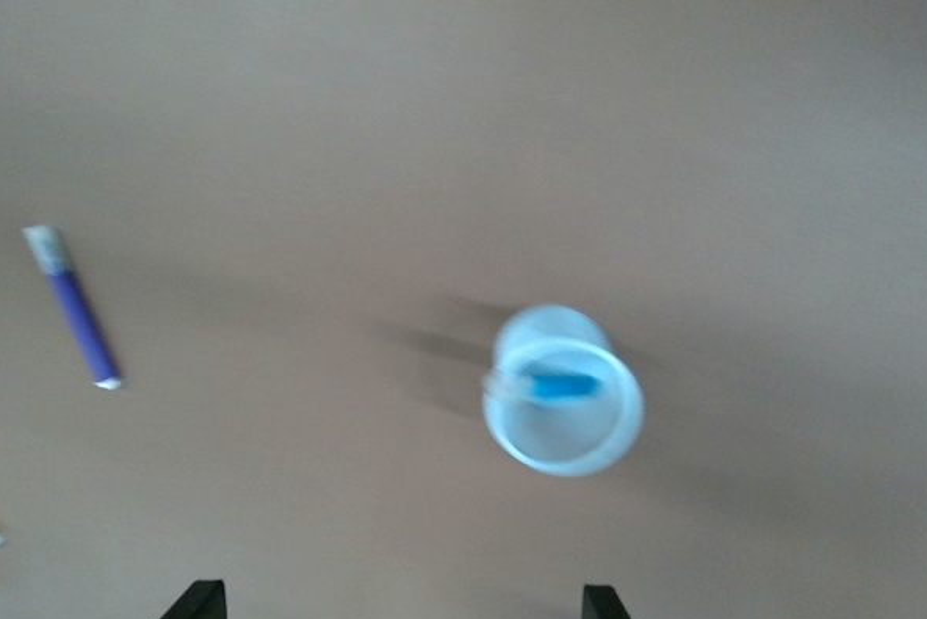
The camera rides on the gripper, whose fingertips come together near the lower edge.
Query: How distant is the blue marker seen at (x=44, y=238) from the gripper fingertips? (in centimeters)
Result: Around 44.7 centimeters to the blue marker seen at (x=44, y=238).
